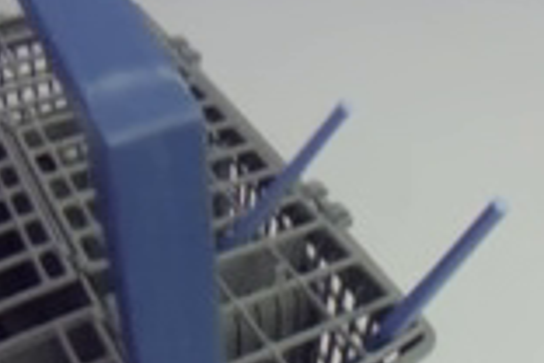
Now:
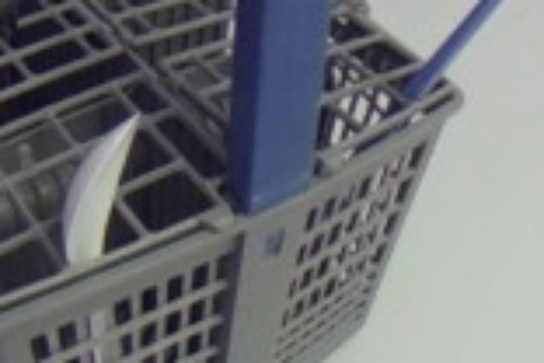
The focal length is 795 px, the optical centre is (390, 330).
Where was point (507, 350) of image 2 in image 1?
out of view
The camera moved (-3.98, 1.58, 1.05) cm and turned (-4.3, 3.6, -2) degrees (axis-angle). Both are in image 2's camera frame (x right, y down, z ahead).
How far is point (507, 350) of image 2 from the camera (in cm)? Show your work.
In image 1: out of view, so can't triangulate
Estimated depth ~ 32.6 cm
